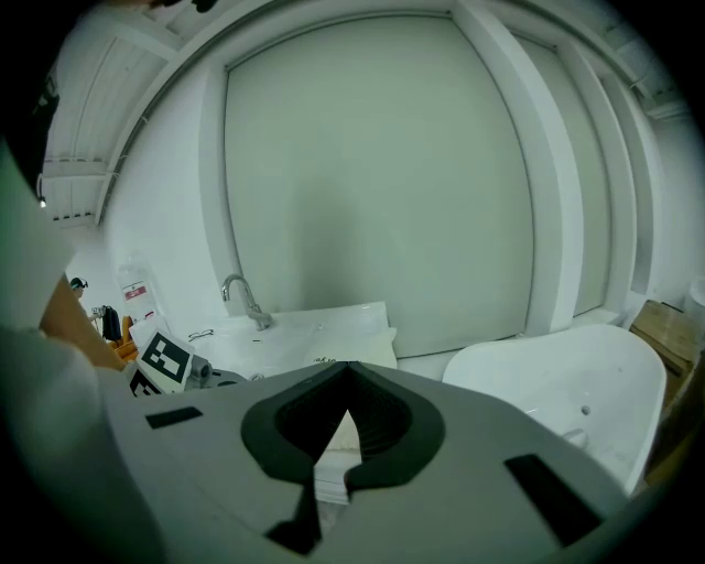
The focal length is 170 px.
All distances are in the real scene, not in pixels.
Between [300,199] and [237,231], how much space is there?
0.409 meters

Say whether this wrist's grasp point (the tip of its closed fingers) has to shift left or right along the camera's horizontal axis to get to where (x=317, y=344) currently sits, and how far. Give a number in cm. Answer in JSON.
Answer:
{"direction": "left", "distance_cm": 11.7}

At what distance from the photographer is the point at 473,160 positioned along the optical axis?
20.86 inches

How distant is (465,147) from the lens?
20.44 inches

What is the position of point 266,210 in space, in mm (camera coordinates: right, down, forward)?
(-422, -340, 719)

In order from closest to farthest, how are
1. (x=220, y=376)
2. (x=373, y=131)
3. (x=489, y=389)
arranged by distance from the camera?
(x=220, y=376)
(x=489, y=389)
(x=373, y=131)

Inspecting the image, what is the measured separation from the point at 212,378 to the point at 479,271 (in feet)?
3.044

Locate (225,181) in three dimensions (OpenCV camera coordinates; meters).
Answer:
(-0.714, -0.558, 0.710)

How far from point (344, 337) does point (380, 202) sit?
54.5 centimetres

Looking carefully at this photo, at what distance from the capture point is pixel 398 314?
751 millimetres

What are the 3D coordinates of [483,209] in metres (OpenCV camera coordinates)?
(0.563, -0.308, 0.580)

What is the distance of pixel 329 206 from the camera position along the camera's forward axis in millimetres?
671

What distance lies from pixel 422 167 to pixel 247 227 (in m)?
0.873

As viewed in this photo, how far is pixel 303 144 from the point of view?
24.20 inches

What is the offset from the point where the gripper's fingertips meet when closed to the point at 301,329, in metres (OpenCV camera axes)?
(-0.193, 0.136, 0.506)

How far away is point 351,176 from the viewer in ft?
2.056

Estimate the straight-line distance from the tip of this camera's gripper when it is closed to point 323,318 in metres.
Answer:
0.538

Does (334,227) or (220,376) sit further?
(334,227)

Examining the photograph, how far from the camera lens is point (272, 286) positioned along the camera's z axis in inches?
32.05

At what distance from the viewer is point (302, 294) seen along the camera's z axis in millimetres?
795

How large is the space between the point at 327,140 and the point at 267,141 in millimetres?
327

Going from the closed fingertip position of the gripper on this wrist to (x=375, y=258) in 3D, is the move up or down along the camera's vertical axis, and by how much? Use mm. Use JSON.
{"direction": "up", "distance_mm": 150}

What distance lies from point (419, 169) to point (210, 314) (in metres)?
1.259

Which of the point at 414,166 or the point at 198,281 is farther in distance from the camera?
the point at 198,281

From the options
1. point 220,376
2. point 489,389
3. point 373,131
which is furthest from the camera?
point 373,131

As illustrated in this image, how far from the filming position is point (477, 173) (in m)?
0.543

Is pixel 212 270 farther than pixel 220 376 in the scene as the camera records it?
Yes
